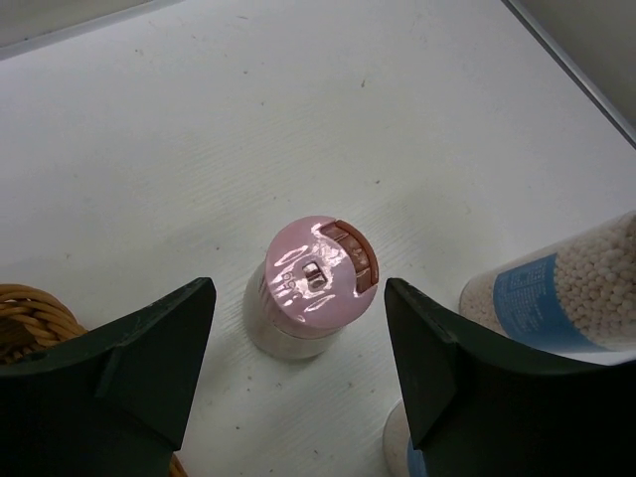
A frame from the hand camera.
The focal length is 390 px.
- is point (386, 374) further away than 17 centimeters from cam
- Yes
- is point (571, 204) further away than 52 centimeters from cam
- No
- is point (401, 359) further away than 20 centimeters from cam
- No
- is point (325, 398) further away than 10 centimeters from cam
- Yes
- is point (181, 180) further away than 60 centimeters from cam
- No
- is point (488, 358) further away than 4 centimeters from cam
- Yes
